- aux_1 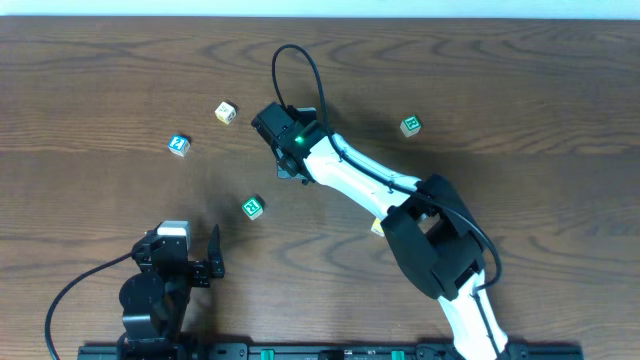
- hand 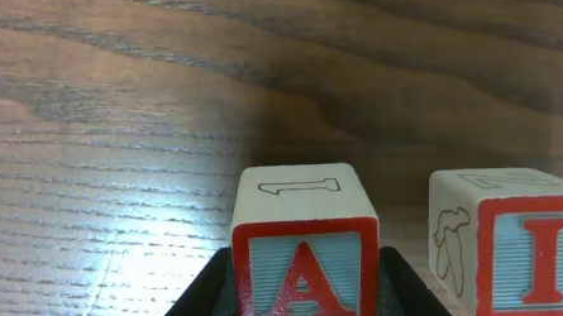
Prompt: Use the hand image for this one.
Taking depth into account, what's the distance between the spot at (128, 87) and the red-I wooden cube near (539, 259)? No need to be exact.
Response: 0.11 metres

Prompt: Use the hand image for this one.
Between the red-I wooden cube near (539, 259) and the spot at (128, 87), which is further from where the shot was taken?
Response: The spot at (128, 87)

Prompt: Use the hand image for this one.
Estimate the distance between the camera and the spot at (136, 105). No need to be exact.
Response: 0.12 metres

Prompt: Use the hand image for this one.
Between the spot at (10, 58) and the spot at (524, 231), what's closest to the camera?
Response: The spot at (524, 231)

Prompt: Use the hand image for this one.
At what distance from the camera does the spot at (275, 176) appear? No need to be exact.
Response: 0.11 metres

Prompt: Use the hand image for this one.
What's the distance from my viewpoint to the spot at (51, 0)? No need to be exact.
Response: 0.11 metres

